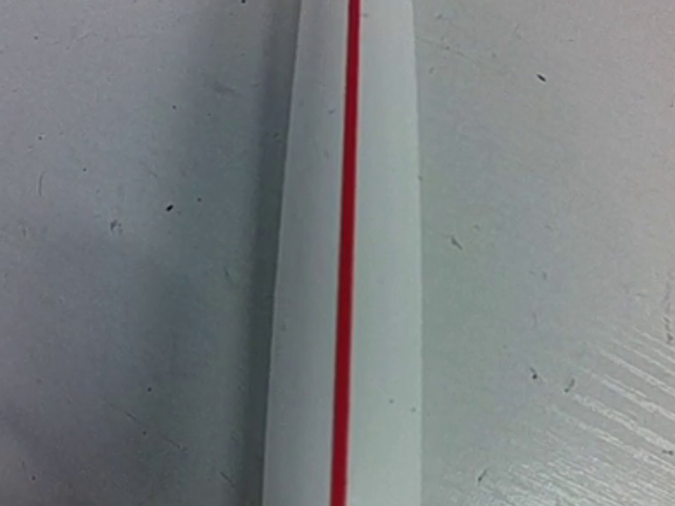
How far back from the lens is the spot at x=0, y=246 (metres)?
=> approx. 0.123 metres
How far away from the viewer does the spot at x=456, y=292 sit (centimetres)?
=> approx. 11.4 centimetres
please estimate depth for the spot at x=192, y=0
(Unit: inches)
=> approx. 5.8 inches
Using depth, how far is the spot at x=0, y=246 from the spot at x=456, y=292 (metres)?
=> approx. 0.103 metres
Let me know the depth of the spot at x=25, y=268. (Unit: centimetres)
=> approx. 12.0 centimetres
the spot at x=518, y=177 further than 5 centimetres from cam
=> yes
